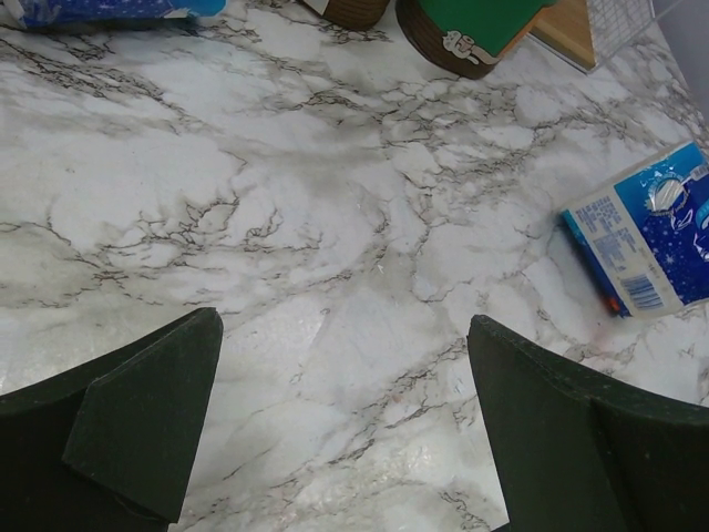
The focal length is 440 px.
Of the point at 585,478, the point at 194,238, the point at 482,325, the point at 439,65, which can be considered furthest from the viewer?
the point at 439,65

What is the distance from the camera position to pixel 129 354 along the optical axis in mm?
106

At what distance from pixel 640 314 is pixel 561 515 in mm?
330

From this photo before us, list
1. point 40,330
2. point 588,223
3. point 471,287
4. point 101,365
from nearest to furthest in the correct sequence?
point 101,365
point 40,330
point 471,287
point 588,223

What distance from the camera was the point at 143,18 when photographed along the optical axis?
24.7 cm

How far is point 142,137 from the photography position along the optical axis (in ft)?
0.805

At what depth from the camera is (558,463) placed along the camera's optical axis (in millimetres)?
80

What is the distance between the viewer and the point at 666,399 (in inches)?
3.04

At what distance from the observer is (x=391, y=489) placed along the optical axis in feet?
0.802

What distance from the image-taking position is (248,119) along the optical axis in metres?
0.281

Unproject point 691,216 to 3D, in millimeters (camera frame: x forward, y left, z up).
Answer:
(309, -241, 39)

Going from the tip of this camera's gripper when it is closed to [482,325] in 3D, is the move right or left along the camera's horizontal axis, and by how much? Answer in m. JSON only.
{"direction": "right", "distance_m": 0.044}

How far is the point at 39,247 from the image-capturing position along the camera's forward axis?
20.5 cm

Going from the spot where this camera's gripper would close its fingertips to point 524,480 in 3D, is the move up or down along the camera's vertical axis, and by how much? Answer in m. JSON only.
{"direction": "down", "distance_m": 0.028}

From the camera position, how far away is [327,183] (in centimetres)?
29.3

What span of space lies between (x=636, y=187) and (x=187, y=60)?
1.071 ft

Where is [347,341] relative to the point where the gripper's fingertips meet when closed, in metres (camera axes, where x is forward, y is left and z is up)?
(0.113, 0.000, -0.024)

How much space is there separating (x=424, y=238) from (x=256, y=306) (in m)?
0.135

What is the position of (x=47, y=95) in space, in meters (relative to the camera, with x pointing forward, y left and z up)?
(0.229, 0.166, 0.094)

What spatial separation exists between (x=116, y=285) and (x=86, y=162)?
70mm

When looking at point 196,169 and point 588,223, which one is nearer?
point 196,169

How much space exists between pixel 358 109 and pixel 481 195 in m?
0.122

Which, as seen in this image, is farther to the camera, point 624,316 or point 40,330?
point 624,316

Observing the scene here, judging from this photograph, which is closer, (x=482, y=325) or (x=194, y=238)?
(x=482, y=325)

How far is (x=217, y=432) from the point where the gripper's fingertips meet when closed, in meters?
0.110

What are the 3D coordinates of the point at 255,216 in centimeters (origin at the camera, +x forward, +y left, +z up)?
(26.1, 6.1, 3.3)

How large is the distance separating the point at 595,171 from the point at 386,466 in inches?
14.93
